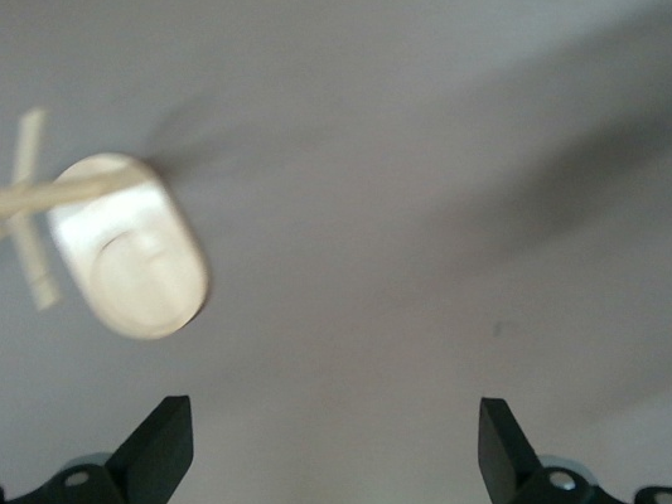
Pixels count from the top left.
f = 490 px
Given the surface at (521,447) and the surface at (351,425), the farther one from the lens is the surface at (351,425).
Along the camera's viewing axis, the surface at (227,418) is 62.6 centimeters out.
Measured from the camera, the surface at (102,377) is 61.8 centimeters away.
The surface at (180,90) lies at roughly 54.3 centimeters from the camera.
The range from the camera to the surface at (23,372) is 61.9 centimeters.
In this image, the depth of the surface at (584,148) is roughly 54.3 centimeters.
